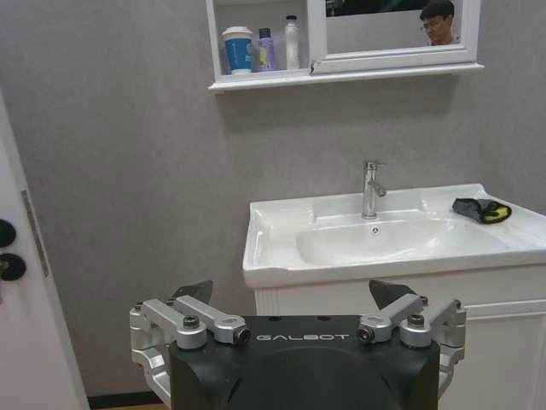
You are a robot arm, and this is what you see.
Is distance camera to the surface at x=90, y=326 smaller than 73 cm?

No.

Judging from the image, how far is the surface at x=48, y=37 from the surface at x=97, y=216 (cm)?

About 57.7 cm.

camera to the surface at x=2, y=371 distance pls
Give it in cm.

About 66.0 cm.

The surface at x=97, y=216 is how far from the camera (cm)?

About 116.8 cm.

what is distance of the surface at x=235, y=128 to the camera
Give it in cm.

About 110.2 cm.

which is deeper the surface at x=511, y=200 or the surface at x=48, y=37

The surface at x=511, y=200.

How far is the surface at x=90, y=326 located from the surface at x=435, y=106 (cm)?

About 148.6 cm.

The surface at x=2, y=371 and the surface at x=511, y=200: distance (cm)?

About 153.1 cm.

